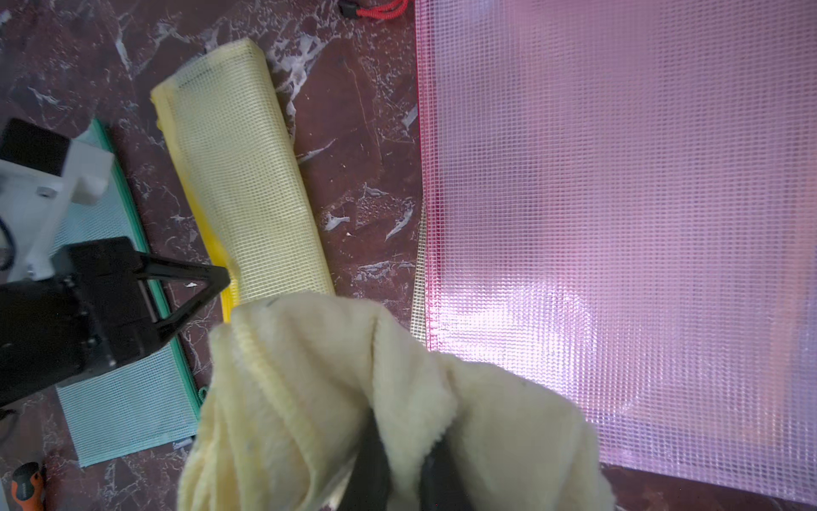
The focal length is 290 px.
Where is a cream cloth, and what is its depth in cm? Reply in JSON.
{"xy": [331, 398], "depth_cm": 8.3}
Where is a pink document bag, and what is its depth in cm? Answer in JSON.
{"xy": [619, 222], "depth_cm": 19.9}
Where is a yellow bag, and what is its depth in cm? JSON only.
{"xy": [247, 190], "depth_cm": 26.9}
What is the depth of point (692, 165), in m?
0.19
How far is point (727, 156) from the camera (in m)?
0.18
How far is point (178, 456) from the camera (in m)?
0.33
